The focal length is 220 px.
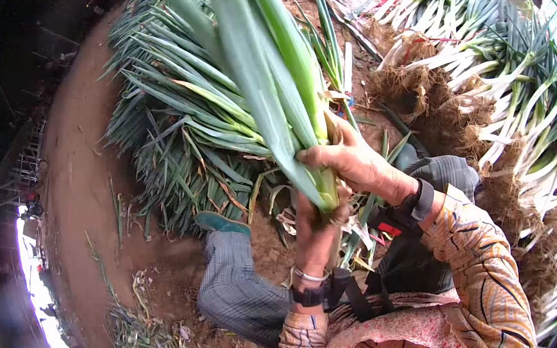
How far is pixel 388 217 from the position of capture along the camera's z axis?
0.267 metres

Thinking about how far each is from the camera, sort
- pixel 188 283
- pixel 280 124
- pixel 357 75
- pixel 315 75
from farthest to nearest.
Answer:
pixel 188 283 > pixel 357 75 > pixel 315 75 > pixel 280 124

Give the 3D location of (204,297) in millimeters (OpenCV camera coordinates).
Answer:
(-169, 290, 425)

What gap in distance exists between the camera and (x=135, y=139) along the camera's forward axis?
91.4 cm

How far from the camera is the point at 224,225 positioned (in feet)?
2.610

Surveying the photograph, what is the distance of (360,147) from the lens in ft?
0.738

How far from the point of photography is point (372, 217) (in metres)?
0.275

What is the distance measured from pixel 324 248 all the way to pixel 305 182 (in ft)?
0.333

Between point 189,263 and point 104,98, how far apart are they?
72.48 inches

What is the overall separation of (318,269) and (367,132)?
0.607 m

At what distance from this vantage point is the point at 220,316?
1.291ft

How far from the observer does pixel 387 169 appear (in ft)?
0.745

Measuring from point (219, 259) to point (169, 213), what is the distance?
651 mm

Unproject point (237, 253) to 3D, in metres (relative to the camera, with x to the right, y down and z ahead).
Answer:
(-0.119, 0.234, 0.595)

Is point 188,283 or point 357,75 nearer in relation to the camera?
point 357,75

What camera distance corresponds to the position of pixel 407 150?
653mm

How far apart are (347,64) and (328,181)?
2.434ft

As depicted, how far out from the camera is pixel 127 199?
1238 millimetres

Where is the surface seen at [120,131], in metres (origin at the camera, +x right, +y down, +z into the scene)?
(-0.780, -0.202, 0.845)

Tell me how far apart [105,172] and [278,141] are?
1894 mm

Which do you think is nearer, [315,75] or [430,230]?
[430,230]

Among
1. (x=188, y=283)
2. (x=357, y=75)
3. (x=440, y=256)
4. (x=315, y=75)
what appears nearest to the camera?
(x=440, y=256)
